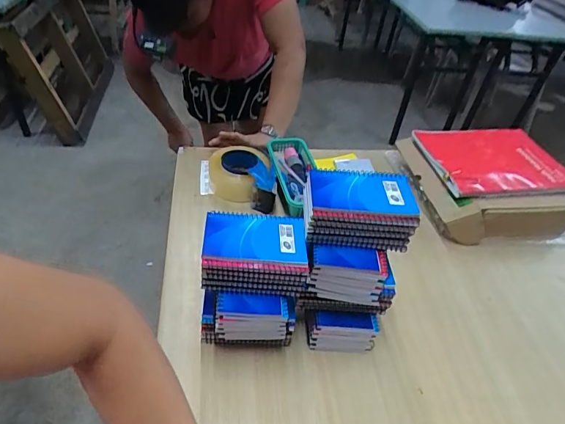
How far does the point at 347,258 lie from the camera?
1.700 feet

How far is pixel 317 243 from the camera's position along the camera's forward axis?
53.9cm

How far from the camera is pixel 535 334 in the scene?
2.316 ft

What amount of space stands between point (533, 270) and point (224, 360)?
613 mm

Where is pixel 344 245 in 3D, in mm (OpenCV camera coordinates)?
(79, 43, 540)

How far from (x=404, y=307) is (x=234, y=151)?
1.565ft

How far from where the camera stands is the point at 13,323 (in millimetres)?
243

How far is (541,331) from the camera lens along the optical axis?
0.71 m

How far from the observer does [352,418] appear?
0.56 metres

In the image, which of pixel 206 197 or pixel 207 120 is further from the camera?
pixel 207 120

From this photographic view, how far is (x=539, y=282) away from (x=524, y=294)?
1.99 inches

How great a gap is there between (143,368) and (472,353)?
54.1cm

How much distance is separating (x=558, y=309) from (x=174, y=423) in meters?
0.71

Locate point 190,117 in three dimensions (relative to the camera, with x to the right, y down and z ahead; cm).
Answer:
(-42.8, -43.9, 189.1)

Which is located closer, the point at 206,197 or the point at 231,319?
the point at 231,319

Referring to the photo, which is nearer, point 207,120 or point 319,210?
point 319,210

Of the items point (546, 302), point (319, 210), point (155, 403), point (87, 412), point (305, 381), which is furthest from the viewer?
point (87, 412)

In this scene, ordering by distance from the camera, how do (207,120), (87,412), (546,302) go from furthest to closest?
(207,120), (87,412), (546,302)

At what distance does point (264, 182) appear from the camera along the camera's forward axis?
822mm

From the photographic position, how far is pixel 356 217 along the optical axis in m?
0.51

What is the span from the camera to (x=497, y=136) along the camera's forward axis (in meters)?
1.04

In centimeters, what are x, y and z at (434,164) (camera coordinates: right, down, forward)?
(33.5, -10.4, 93.7)

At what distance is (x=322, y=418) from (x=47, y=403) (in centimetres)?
131.4
